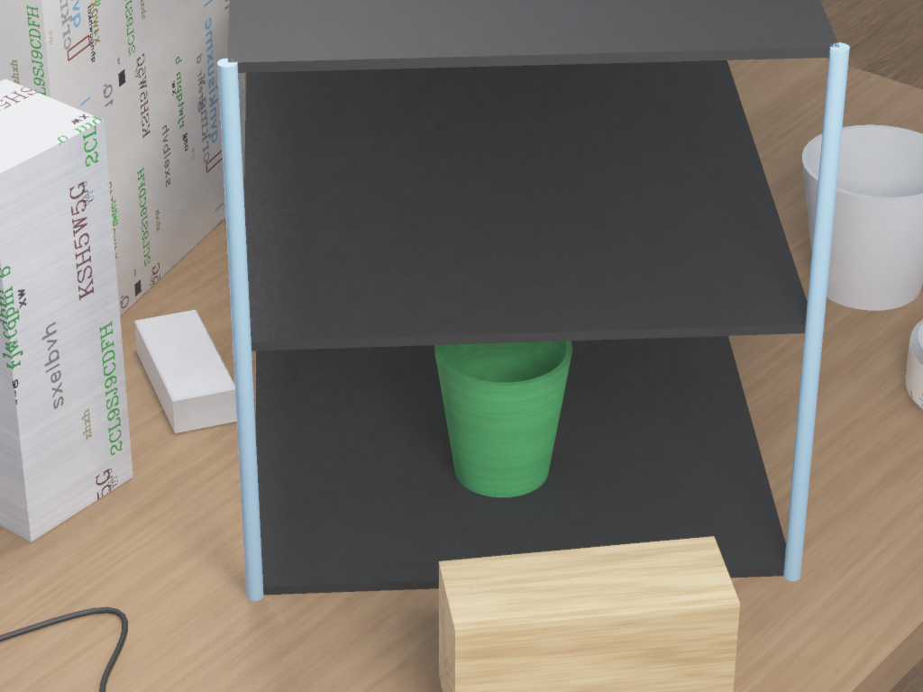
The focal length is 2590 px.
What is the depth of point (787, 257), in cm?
126.7
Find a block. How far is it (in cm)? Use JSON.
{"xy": [186, 371], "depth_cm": 141.0}
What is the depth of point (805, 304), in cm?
123.1
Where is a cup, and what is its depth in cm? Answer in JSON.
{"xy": [503, 415], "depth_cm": 130.6}
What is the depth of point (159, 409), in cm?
141.9
